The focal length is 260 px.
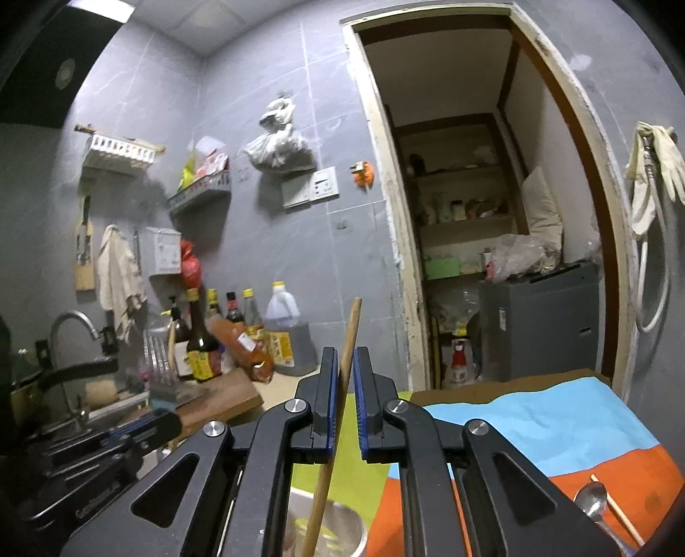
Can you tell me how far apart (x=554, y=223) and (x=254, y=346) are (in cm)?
152.9

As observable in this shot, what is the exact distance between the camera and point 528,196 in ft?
4.152

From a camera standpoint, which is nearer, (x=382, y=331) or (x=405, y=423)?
(x=405, y=423)

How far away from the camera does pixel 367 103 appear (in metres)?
0.639

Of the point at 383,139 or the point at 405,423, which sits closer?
the point at 405,423

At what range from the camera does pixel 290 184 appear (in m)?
0.720

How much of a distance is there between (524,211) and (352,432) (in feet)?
6.022

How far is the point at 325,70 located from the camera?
0.665m

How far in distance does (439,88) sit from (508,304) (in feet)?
5.336

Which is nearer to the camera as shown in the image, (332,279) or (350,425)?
(350,425)

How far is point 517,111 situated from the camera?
108.9cm

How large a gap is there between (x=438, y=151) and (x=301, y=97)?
1.423 meters

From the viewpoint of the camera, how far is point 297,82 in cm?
70.2

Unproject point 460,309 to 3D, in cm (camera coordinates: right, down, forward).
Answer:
(82.9, 15.8, 168.1)

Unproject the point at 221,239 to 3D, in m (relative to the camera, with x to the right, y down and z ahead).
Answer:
(-0.411, -0.161, 0.840)

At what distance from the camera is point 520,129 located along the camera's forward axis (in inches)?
45.78

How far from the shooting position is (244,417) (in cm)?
42.7
